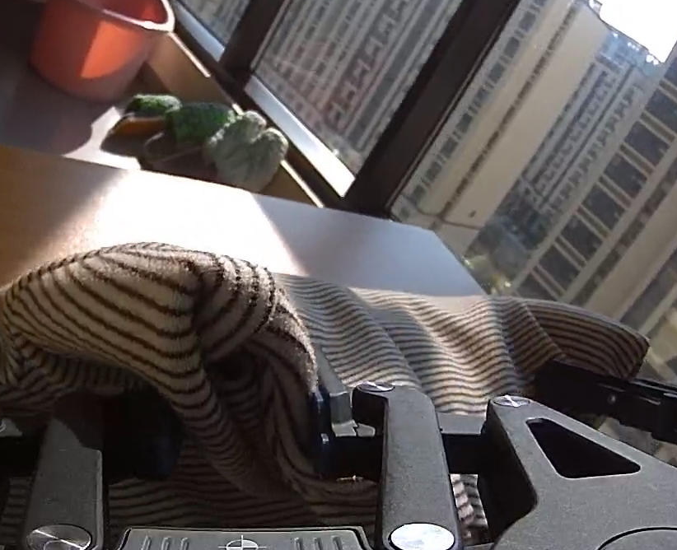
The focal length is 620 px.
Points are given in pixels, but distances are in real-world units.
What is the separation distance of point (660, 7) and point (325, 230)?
89.6cm

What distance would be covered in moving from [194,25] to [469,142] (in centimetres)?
113.7

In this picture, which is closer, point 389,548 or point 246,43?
point 389,548

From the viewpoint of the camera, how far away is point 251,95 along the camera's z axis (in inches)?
65.15

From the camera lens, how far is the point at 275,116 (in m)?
1.586

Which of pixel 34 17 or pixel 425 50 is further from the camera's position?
pixel 34 17

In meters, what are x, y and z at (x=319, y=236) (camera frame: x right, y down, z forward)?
(-0.015, -0.030, 0.486)

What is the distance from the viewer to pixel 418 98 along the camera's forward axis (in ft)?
4.131

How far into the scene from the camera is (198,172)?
155.4 cm

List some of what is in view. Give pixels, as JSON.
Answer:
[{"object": "black-and-white striped garment", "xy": [156, 295]}]

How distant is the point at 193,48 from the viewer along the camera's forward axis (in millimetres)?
1809

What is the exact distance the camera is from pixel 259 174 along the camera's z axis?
4.701 ft

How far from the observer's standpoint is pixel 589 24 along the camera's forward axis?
106.6 centimetres

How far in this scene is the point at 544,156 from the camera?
3.771 feet

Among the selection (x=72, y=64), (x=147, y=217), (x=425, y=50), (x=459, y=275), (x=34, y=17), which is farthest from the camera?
(x=34, y=17)

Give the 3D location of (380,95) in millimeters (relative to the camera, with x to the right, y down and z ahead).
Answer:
(107, -425, 1431)

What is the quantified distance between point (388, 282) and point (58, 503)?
43.1 cm

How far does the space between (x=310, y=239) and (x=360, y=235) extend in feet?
0.237
